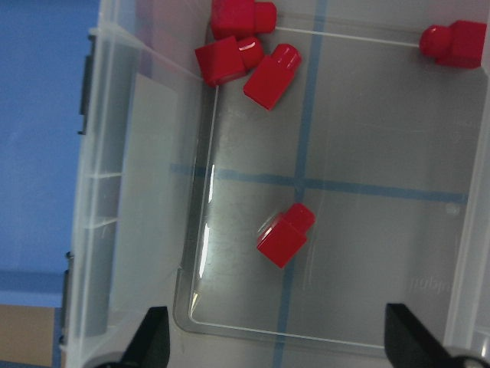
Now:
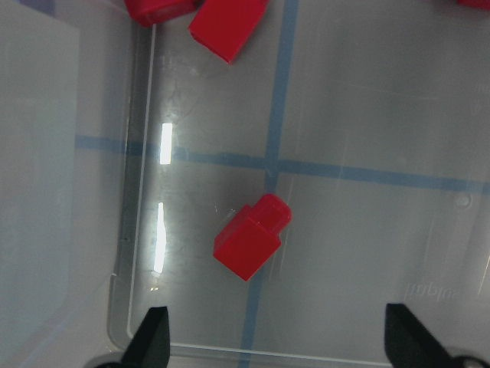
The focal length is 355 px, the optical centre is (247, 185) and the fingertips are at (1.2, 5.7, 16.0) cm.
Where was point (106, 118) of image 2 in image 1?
[184, 150]
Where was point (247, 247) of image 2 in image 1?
[282, 241]
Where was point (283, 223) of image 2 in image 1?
[309, 224]
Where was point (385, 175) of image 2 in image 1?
[388, 190]
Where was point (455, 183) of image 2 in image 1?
[444, 196]
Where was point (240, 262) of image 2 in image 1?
[277, 253]
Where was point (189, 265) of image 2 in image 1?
[237, 260]
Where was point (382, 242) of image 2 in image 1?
[388, 243]
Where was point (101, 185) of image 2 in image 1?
[178, 196]
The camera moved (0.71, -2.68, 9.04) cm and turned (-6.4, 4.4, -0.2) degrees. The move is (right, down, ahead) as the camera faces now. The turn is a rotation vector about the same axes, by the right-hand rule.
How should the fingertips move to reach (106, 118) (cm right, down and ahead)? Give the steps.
In image 1: (184, 150)
Lens distortion: small
With the camera's turn undone = (184, 150) rotated by (6.4, -4.4, 0.2) degrees = (154, 108)
Disparity in x = 154 − 106 = 48 px
Pixels from centre = 154 − 247 = -93 px
Depth = (focal length × move right − pixels from centre × move ahead) ÷ disparity = (355 × 0.71 − (-93) × 9.04) ÷ 48 = (252.05 − (-840.72)) ÷ 48 = 1092.77 ÷ 48 = 22.8 cm
Right of the camera = (x − centre x) × depth ÷ focal length = (106 − 247) × 22.8 ÷ 355 = -9.1 cm
Down from the camera = (y − centre y) × depth ÷ focal length = (118 − 185) × 22.8 ÷ 355 = -4.3 cm
Offset = (right, down, depth) − fingertips = (-9.1, -4.3, 22.8) − (1.2, 5.7, 16.0) = (-10.3, -10.0, 6.8) cm
Is that point where the fingertips would close? no
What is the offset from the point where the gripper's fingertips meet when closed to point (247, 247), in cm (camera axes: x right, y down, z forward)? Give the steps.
In image 1: (282, 241)
Lens distortion: small
With the camera's turn undone = (282, 241) rotated by (6.4, -4.4, 0.2) degrees = (254, 201)
Disparity in y = 201 − 247 = -46 px
Pixels from centre = 201 − 185 = 16 px
Depth = (focal length × move down − pixels from centre × move ahead) ÷ disparity = (355 × (-2.68) − 16 × 9.04) ÷ (-46) = (-951.4 − 144.64) ÷ (-46) = -1096.04 ÷ (-46) = 23.8 cm
Right of the camera = (x − centre x) × depth ÷ focal length = (247 − 247) × 23.8 ÷ 355 = 0.0 cm
Down from the camera = (y − centre y) × depth ÷ focal length = (247 − 185) × 23.8 ÷ 355 = 4.2 cm
Offset = (right, down, depth) − fingertips = (0.0, 4.2, 23.8) − (1.2, 5.7, 16.0) = (-1.2, -1.5, 7.8) cm
Is that point where the fingertips would close? no
